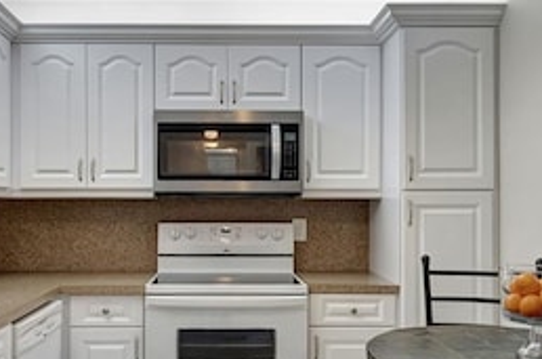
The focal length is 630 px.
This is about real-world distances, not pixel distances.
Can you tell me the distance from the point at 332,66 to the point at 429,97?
544 millimetres

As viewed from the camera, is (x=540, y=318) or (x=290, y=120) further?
(x=290, y=120)

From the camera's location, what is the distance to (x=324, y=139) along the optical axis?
334 cm

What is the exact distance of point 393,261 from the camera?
10.4 feet

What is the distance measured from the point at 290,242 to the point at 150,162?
0.88 metres

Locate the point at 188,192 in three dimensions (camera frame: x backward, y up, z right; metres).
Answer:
(-3.18, -0.07, -0.43)

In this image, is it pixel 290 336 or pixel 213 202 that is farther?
pixel 213 202

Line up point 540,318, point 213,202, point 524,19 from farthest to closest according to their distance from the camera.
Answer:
point 213,202, point 524,19, point 540,318

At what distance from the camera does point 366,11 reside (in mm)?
3771

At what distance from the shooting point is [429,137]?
3096 millimetres

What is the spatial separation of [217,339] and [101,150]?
1.14 m

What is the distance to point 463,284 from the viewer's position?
9.87 feet

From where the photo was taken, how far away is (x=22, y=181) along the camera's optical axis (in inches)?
125

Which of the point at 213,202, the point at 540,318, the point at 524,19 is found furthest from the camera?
the point at 213,202

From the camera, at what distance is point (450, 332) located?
2.04 m

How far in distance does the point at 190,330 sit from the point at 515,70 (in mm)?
1884

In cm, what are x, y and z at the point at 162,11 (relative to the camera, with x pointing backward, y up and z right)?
(-365, 94, -63)

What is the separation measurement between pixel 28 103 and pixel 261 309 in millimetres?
1582

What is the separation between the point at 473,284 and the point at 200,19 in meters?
2.05

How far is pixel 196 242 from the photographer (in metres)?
3.45

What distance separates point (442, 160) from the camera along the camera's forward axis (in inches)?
122

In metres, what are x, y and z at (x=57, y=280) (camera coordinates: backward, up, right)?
(-3.10, -0.51, -1.08)

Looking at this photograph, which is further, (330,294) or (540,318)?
(330,294)
